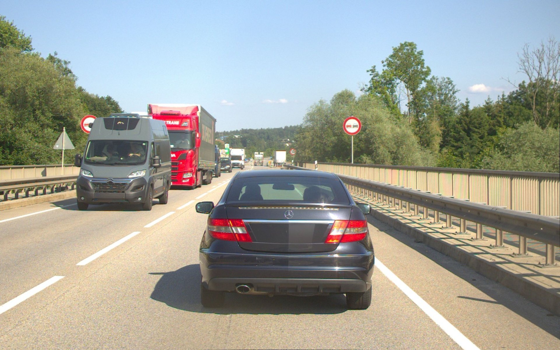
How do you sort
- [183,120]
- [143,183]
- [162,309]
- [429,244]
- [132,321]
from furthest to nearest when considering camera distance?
[183,120] > [143,183] > [429,244] > [162,309] > [132,321]

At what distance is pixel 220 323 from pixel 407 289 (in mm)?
3214

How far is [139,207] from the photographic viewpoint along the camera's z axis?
29464 millimetres

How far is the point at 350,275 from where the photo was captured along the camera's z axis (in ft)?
28.4

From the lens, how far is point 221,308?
9.10 metres

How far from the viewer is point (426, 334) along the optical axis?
8.68 metres

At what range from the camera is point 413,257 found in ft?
49.9

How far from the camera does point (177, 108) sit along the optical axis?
48.2 meters

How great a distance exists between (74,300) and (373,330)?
338cm

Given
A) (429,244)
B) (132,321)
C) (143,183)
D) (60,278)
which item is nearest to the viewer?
(132,321)

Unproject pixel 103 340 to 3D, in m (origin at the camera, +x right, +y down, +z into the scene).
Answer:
(-1.46, 1.40, 8.34)

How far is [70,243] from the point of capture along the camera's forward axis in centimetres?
1723

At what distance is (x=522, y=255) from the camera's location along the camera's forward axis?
13.5 metres

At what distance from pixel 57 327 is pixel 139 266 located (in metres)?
4.97

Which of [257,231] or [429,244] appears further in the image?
[429,244]

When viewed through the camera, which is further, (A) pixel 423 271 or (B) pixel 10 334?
(A) pixel 423 271

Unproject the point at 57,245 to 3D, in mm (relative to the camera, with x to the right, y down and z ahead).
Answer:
(-3708, 1240, 16822)

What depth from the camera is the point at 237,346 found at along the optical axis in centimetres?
800

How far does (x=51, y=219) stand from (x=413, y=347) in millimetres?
16751

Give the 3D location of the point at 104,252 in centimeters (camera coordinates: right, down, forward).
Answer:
(-269, 125, 1551)

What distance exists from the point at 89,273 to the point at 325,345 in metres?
5.53

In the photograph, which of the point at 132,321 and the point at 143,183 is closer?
the point at 132,321

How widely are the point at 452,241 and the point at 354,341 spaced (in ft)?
26.9
